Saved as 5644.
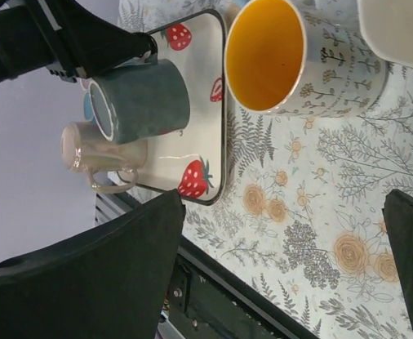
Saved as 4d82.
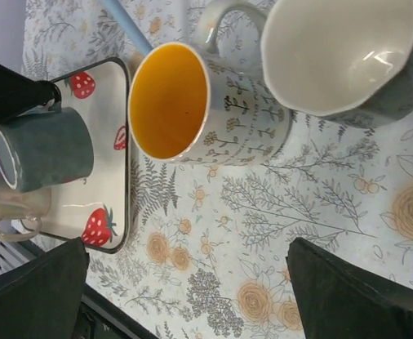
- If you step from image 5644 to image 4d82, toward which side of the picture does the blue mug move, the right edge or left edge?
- Left edge.
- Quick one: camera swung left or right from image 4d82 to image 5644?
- Left.
